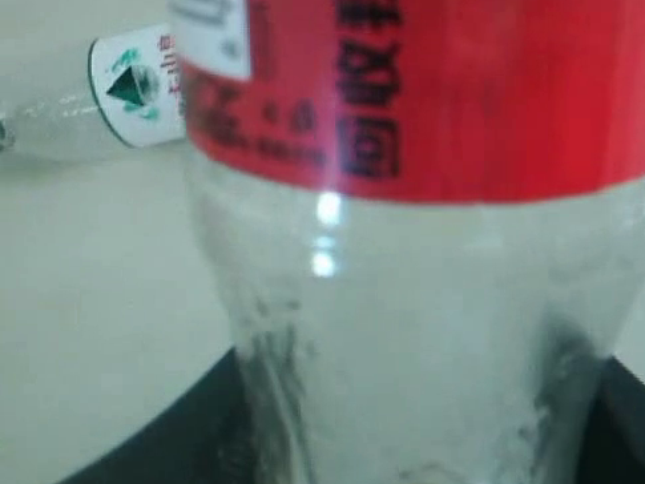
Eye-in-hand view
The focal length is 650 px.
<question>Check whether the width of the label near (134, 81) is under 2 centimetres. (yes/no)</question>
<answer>No.</answer>
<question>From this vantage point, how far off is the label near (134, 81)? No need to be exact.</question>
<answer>Maybe 33 centimetres.</answer>
